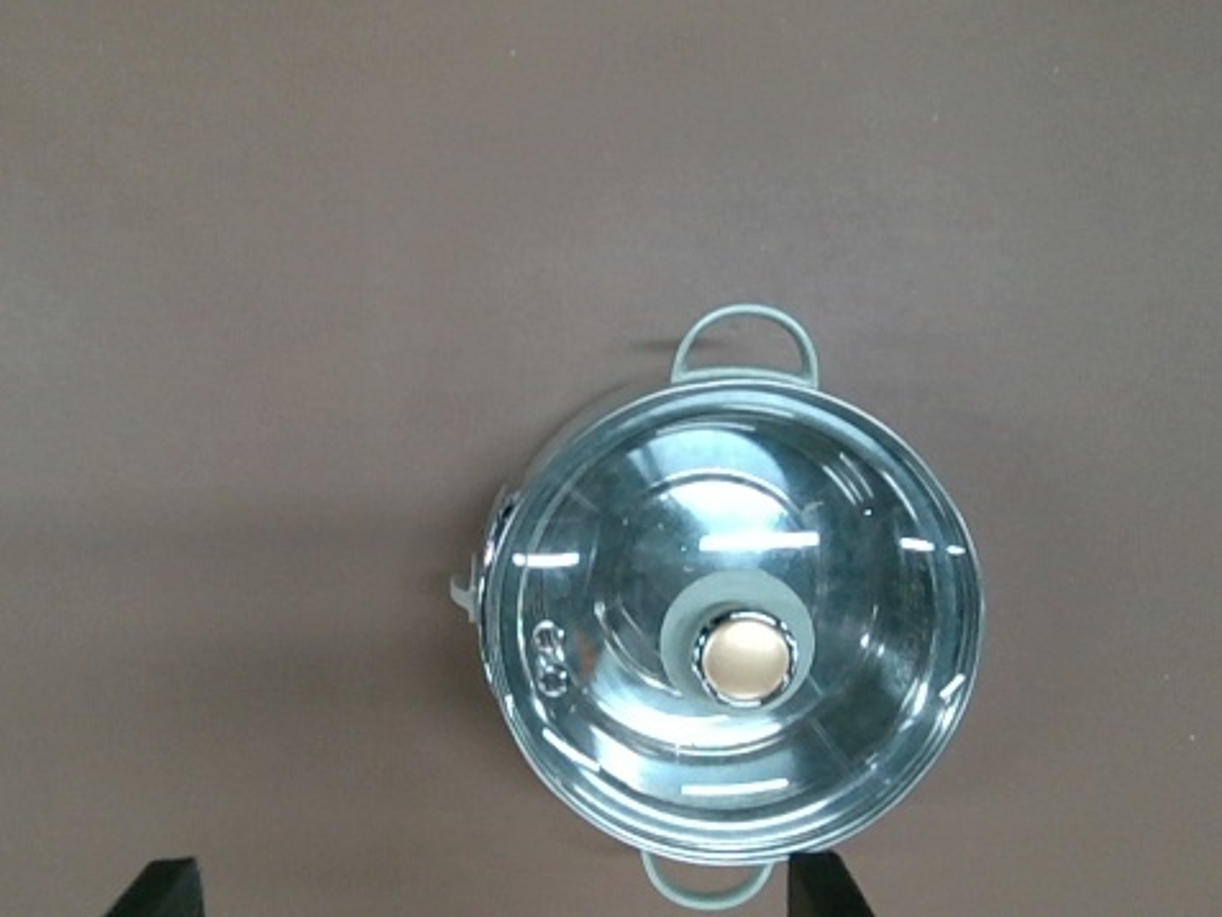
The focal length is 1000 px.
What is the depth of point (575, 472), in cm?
50.3
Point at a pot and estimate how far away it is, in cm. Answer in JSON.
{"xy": [731, 636], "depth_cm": 43.5}
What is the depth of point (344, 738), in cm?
63.7
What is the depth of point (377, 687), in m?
0.63
